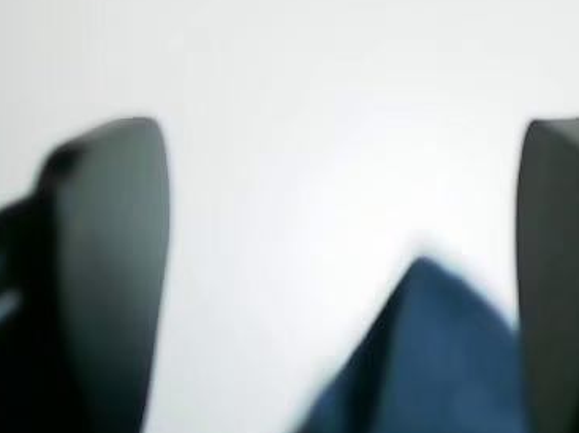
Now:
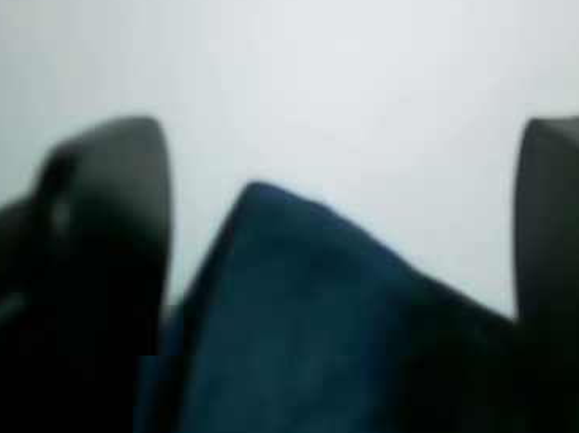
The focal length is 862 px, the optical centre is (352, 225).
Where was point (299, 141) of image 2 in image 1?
[389, 241]
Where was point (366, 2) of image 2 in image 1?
[434, 159]
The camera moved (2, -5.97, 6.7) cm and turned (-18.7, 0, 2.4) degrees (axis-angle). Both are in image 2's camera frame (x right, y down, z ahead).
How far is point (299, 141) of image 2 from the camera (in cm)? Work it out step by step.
Same point in image 1: (389, 241)
Lens distortion: small
With the camera's turn undone = (389, 241) rotated by (18.7, 0, -2.4) degrees = (385, -51)
Parallax in y = -51 - 141 = -192 px
Pixels from centre = -51 - 225 = -276 px
Depth = (focal length * move down - pixels from centre * move ahead) / parallax = (862 * (-5.97) - (-276) * 6.7) / (-192) = (-5146.14 - (-1849.2)) / (-192) = -3296.94 / (-192) = 17.2 cm
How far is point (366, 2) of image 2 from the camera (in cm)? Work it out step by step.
Same point in image 1: (434, 159)
Lens distortion: small
With the camera's turn undone = (434, 159) rotated by (18.7, 0, -2.4) degrees = (432, -146)
Parallax in y = -146 - 2 = -148 px
Pixels from centre = -146 - 225 = -371 px
Depth = (focal length * move down - pixels from centre * move ahead) / parallax = (862 * (-5.97) - (-371) * 6.7) / (-148) = (-5146.14 - (-2485.7)) / (-148) = -2660.44 / (-148) = 18.0 cm
